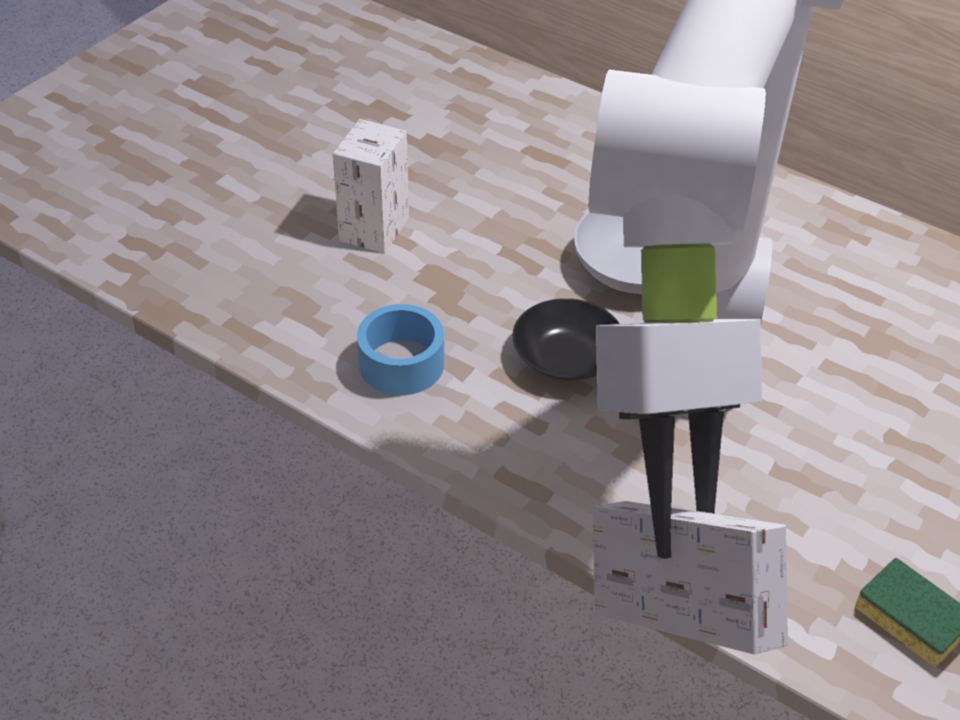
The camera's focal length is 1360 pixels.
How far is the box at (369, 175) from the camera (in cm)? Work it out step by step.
Physical span ≈ 15.4 cm
Edge pixels: (368, 121), (372, 249)
Span in the image = √((372 − 368)² + (249 − 121)²) = 128 px
Distance = focal length × physical span ÷ span in the image = 1360 × 15.4 ÷ 128 = 163.6 cm
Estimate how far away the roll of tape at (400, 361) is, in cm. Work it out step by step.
Physical span ≈ 10.6 cm
Edge pixels: (400, 304), (400, 395)
Span in the image = 395 − 304 = 91 px
Distance = focal length × physical span ÷ span in the image = 1360 × 10.6 ÷ 91 = 158.4 cm
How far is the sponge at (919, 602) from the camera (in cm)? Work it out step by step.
Physical span ≈ 6.5 cm
Edge pixels: (894, 636), (934, 584)
Span in the image = √((934 − 894)² + (636 − 584)²) = 66 px
Distance = focal length × physical span ÷ span in the image = 1360 × 6.5 ÷ 66 = 133.9 cm
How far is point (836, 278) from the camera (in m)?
1.641
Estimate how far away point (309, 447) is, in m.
2.522
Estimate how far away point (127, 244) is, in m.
1.666
